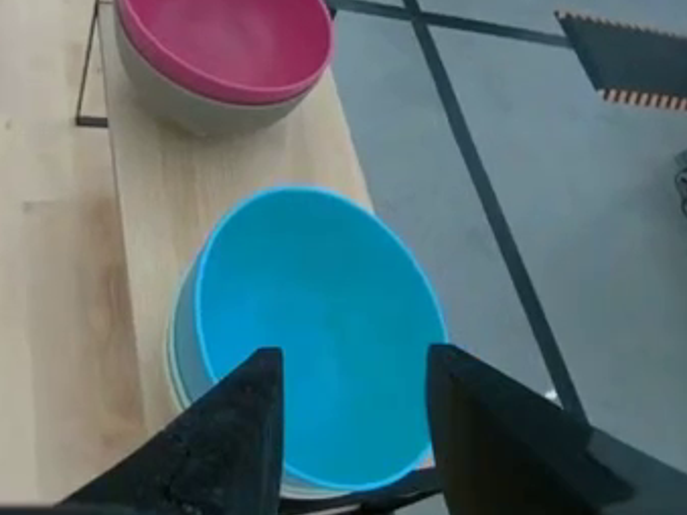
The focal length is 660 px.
> For this frame, decide whether the end effector is aligned with the blue bowl at (307, 284) to within 2 inches.
No
> how far forward must the claw go to be level with the blue bowl at (307, 284)
In inches, please.
9.8 inches
